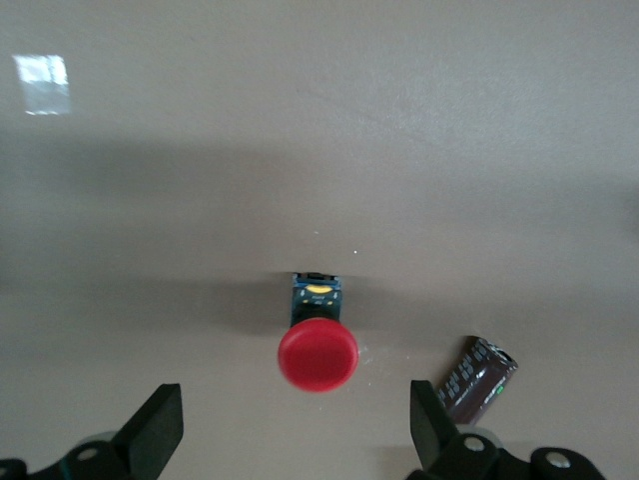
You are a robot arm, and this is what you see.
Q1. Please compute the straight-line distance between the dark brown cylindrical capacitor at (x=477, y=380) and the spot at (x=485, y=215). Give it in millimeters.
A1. I'd say 109 mm.

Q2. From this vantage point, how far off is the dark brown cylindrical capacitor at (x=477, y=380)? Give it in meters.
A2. Roughly 0.255 m.

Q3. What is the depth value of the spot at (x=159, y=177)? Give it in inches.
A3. Its depth is about 9.0 in.

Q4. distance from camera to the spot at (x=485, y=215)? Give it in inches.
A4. 9.8 in, roughly.

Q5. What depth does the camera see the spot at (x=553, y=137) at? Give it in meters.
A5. That's 0.238 m.

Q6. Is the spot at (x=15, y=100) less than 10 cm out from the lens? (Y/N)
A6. N

